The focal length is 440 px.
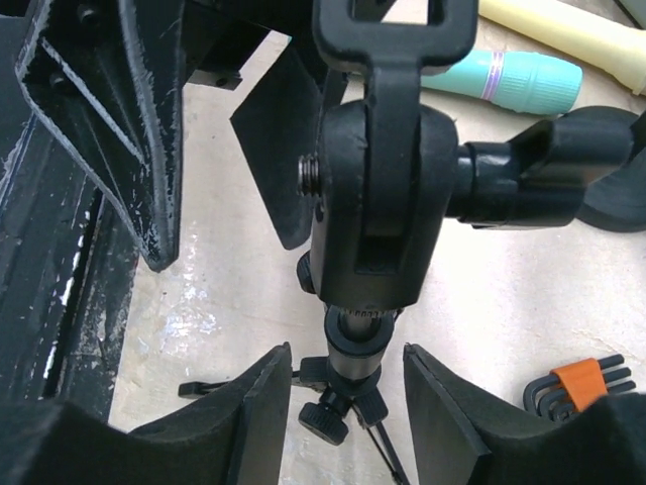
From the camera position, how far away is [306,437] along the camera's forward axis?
0.254 meters

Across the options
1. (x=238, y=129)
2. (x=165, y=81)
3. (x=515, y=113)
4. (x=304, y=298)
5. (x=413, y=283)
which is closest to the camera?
(x=413, y=283)

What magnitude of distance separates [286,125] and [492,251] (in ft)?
0.594

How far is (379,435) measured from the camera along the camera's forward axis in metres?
0.251

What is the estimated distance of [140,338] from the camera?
11.17 inches

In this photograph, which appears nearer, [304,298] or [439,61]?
[439,61]

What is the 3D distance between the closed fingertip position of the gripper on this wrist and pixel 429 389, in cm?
4.2

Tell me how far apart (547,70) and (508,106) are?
0.123ft

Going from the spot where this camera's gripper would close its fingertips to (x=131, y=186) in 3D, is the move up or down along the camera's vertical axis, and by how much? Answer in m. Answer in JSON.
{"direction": "up", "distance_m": 0.056}

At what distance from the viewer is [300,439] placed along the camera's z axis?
0.253 m

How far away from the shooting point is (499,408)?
8.3cm

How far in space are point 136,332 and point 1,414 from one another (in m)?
0.270

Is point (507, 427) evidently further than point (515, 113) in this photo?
No

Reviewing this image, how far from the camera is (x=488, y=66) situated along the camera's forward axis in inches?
13.01

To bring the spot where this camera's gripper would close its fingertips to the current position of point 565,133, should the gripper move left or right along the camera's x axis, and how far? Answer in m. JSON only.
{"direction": "right", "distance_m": 0.037}

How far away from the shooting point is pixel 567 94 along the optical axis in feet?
1.052

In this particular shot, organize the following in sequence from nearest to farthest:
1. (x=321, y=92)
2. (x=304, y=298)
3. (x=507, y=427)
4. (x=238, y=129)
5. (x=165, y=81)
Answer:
(x=507, y=427), (x=165, y=81), (x=321, y=92), (x=238, y=129), (x=304, y=298)

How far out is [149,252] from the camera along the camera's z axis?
149 millimetres

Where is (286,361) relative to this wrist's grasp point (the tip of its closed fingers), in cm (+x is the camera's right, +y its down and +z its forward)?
(-2.0, 0.2, 0.2)

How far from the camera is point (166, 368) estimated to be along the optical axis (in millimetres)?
275

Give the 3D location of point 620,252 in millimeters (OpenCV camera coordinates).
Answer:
(213, 7, 297)

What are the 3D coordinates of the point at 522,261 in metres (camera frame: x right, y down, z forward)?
(0.140, 0.013, 0.297)

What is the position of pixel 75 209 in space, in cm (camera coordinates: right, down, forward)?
(-17.6, -2.3, 32.4)

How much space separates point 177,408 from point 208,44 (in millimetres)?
201

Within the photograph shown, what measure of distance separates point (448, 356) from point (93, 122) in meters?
0.225

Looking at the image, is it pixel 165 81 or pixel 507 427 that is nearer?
pixel 507 427

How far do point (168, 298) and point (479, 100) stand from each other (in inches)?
11.37
